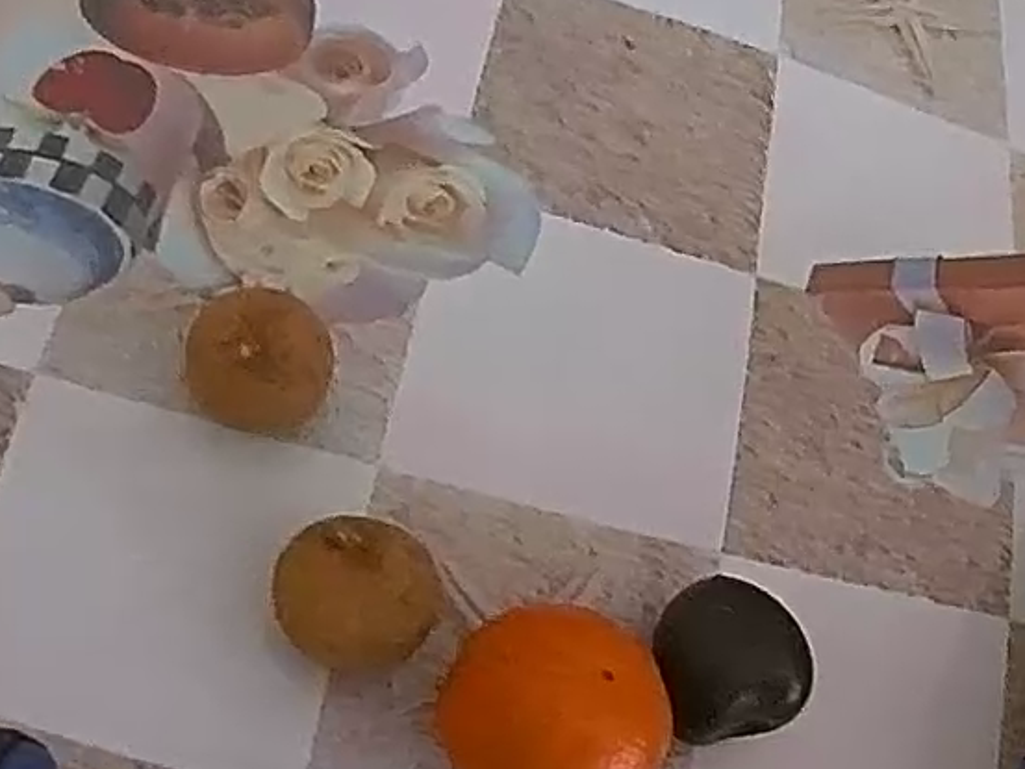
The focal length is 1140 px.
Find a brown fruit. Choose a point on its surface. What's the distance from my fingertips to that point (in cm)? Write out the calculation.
Where the fingertips would meet: pixel (521, 700), depth ≈ 13.1 cm
Brown fruit: pixel (354, 592), depth ≈ 17.4 cm
Forward = object depth − fingertip depth = 17.4 − 13.1 = 4.3 cm
Right of the fingertips ≈ -2.6 cm
Down from the fingertips ≈ -0.6 cm
Distance = √(forward² + right² + down²) = √(4.3² + (-2.6)² + (-0.6)²) = 5.1 cm
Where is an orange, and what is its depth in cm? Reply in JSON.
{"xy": [551, 718], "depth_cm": 16.6}
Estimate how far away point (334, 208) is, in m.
0.221
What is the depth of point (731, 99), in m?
0.253
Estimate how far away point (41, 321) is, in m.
0.201
